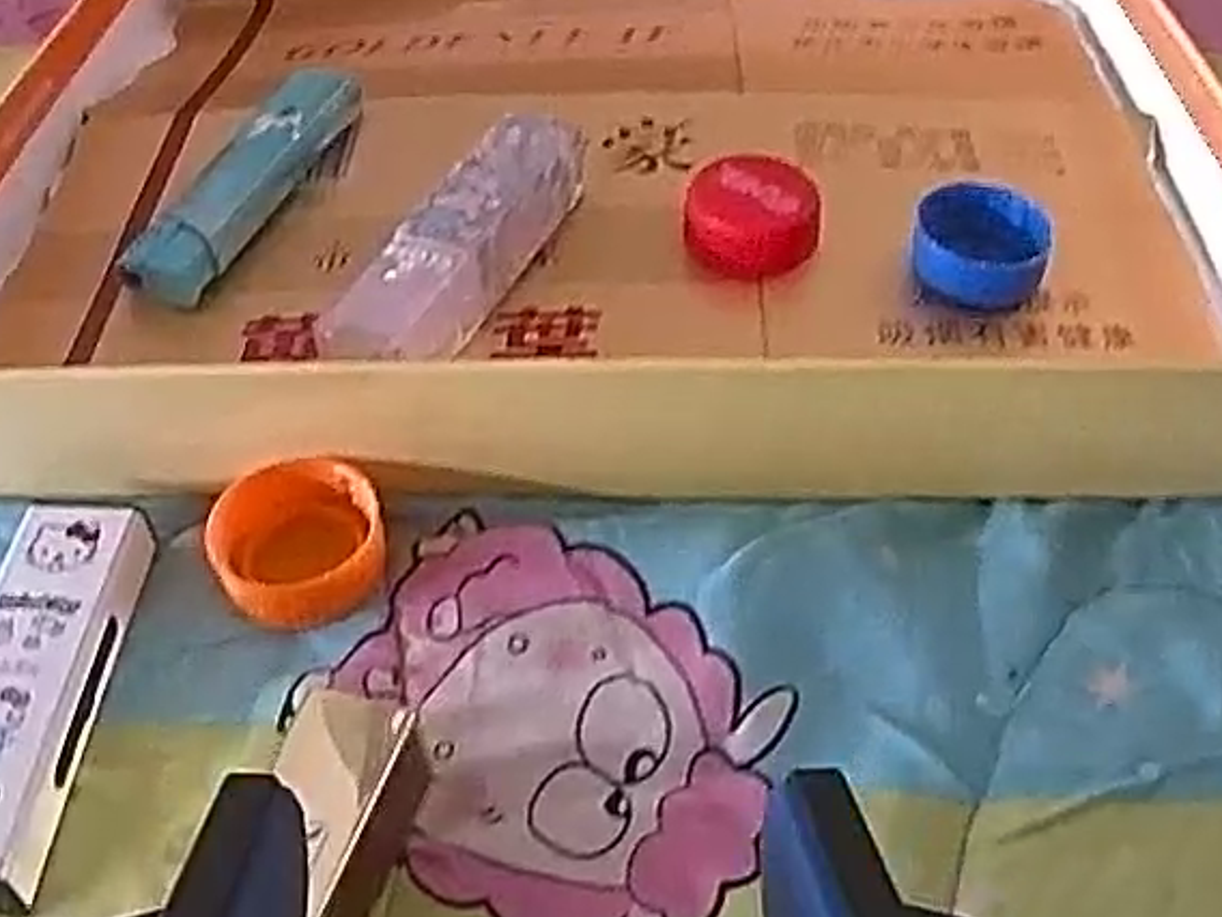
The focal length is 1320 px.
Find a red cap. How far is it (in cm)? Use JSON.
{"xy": [754, 218], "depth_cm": 27.4}
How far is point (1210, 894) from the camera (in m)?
0.171
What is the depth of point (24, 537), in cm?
22.8
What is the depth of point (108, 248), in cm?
30.5
